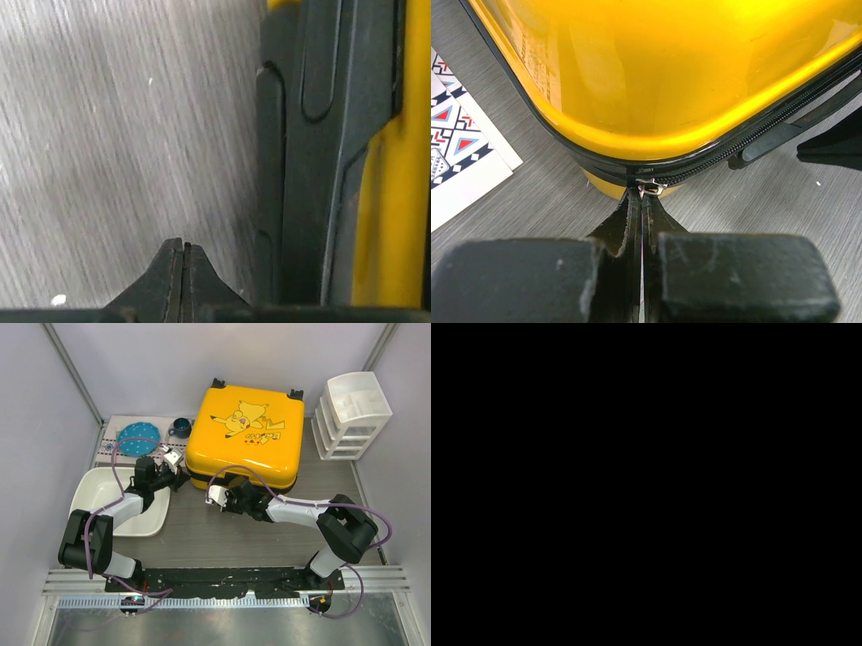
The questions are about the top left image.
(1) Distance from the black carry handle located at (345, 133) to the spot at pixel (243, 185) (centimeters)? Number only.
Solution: 10.2
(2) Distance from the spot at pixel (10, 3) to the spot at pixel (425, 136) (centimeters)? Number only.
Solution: 13.9
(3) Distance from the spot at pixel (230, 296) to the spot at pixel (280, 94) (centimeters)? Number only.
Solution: 8.2
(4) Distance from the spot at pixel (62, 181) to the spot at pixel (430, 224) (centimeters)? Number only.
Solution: 12.7
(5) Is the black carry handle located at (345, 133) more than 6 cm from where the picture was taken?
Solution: Yes.
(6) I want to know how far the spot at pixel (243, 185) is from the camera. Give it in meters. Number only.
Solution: 0.200
